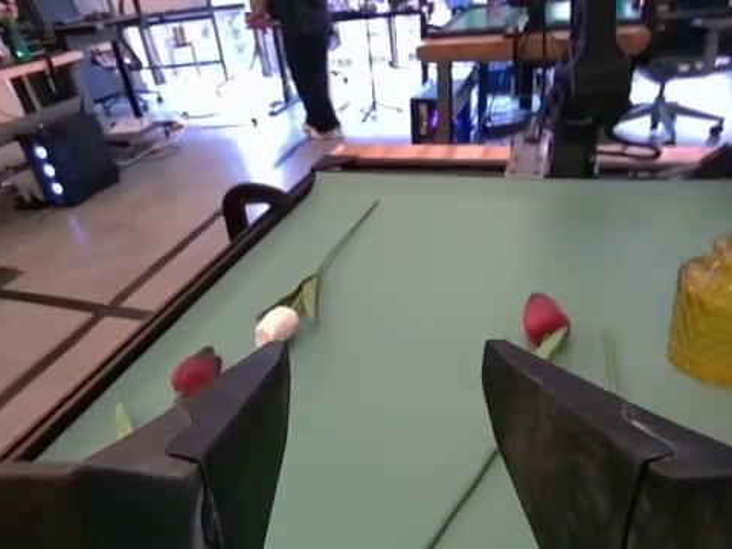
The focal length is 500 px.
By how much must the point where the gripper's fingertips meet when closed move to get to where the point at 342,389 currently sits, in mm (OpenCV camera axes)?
(-24, 72, 286)

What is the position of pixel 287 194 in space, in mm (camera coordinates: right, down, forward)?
(-111, -112, 687)

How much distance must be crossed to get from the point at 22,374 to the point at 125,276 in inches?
25.66

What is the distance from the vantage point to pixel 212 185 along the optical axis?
10.257 ft

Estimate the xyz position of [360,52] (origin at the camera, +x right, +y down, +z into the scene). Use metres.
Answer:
(-0.049, -1.707, 3.809)

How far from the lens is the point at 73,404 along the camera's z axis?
0.389m

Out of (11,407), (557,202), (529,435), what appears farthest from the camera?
(11,407)

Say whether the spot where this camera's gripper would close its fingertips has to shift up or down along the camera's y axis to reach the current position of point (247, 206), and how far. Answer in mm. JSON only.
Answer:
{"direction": "up", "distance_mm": 118}

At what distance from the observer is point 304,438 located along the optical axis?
1.175ft

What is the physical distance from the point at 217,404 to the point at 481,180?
681 millimetres

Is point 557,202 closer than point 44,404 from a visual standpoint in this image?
Yes

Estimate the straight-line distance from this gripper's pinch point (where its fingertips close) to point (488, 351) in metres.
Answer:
0.022

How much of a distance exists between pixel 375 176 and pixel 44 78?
3.453 metres

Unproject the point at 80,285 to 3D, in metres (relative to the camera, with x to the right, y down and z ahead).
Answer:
(-1.322, 0.053, 2.200)

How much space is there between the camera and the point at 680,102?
135.00 inches

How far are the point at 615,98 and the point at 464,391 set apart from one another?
416 millimetres

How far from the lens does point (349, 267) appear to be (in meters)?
0.551

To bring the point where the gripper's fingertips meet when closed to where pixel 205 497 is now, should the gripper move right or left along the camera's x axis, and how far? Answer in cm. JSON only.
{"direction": "left", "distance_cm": 2.4}

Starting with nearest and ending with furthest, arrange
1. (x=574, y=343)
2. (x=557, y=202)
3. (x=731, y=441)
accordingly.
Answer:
1. (x=731, y=441)
2. (x=574, y=343)
3. (x=557, y=202)

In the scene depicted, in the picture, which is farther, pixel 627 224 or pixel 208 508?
pixel 627 224

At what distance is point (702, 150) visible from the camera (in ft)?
2.151

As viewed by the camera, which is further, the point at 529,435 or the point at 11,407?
the point at 11,407

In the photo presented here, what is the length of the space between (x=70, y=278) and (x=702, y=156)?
2449 millimetres

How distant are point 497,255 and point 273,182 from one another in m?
2.674

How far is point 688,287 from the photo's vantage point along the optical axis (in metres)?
0.356

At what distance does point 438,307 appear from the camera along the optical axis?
0.477 m

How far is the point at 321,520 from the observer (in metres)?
0.303
